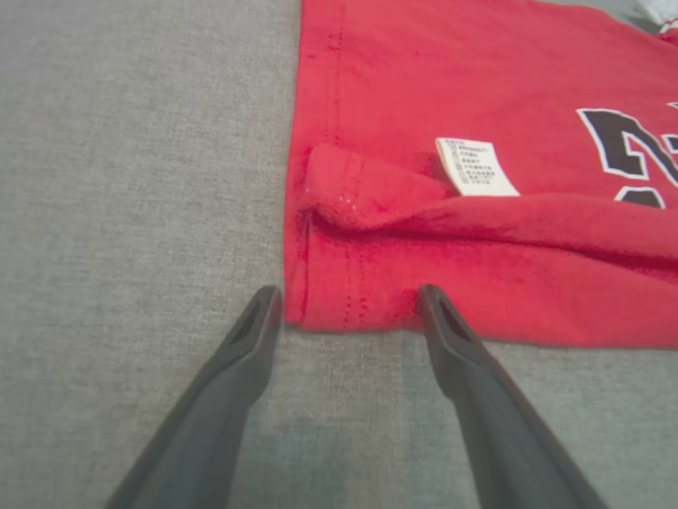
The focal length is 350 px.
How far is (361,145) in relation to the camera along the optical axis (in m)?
0.136

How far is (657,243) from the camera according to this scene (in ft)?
0.405

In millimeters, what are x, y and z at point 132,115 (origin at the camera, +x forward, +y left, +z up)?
(129, 75, 50)

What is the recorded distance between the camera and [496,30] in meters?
0.200

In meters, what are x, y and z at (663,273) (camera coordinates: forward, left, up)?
(0.130, -0.133, -0.007)

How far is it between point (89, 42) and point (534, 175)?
192 mm

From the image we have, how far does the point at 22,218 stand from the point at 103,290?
0.036 metres

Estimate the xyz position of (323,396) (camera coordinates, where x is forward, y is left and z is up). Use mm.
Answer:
(101, 5, -42)

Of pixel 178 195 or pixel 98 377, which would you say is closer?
pixel 98 377

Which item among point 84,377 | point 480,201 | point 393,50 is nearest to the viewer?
point 84,377

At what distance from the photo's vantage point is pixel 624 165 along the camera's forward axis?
6.10 inches

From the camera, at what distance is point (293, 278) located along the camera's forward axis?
0.110 meters

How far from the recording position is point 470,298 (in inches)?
4.52

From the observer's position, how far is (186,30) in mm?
155

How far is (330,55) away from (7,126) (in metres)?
0.126

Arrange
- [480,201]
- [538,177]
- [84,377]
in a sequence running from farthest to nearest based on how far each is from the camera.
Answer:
[538,177] → [480,201] → [84,377]

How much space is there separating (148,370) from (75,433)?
2.3cm

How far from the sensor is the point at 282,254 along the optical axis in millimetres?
115

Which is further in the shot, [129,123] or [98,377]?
[129,123]

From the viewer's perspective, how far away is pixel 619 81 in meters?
0.194

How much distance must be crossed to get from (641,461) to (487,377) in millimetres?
99

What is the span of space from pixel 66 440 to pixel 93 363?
20 millimetres

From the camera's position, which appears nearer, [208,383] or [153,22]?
[208,383]
